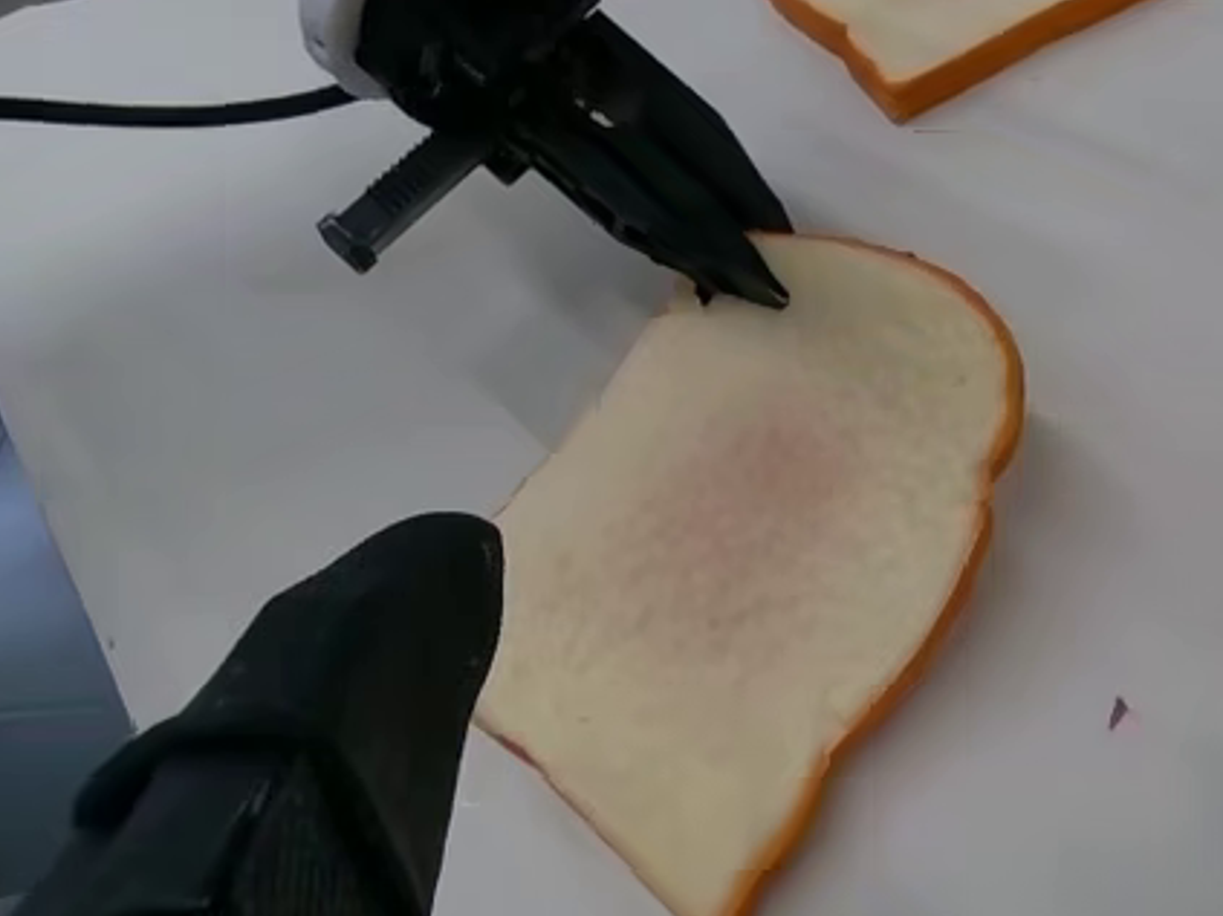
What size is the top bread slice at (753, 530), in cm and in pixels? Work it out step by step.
True span: about 14.4 cm
Edges: (567, 795), (939, 268)
Span in the image = sqrt((939 - 567)^2 + (795 - 268)^2) = 645 px
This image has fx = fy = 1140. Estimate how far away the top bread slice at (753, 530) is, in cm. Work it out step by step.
Distance from the camera = focal length * true span / span in the image = 1140 * 14.4 / 645 = 25.5 cm
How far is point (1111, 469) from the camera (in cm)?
25.7
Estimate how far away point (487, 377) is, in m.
0.316
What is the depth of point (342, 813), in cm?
6.9
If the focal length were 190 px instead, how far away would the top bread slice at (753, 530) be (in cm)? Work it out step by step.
Distance from the camera = focal length * true span / span in the image = 190 * 14.4 / 645 = 4.2 cm
